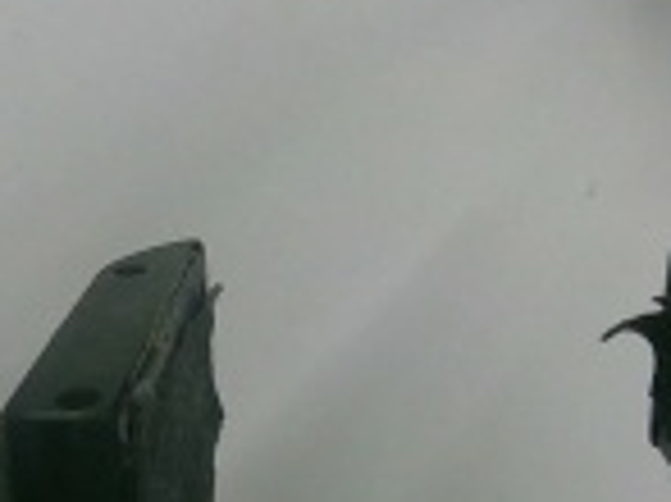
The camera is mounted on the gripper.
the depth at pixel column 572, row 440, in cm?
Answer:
17.2 cm.
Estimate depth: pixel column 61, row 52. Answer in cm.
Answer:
19.0 cm.
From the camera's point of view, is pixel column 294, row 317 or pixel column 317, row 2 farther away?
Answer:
Pixel column 317, row 2.
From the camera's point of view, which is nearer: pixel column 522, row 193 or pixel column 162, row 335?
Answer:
Pixel column 162, row 335.
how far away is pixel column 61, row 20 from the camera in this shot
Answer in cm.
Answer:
19.3 cm.
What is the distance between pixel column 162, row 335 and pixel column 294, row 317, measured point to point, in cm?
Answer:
8.5 cm.
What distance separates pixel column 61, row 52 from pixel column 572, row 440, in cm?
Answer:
11.8 cm.
